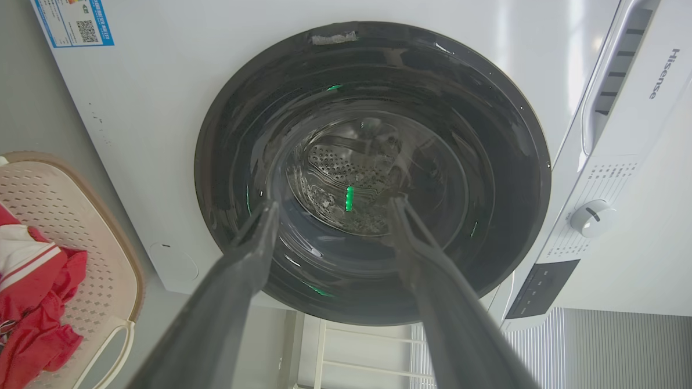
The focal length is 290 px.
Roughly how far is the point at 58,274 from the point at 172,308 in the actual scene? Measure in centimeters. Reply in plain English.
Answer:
I'd say 35.5 centimeters.
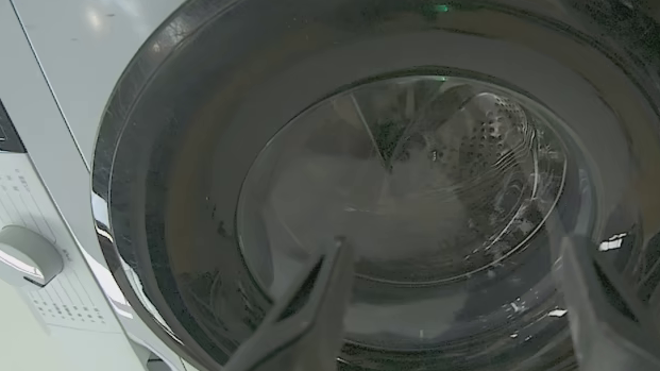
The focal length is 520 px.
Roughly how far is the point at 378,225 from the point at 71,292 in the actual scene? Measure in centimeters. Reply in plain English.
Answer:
I'd say 28.5 centimeters.
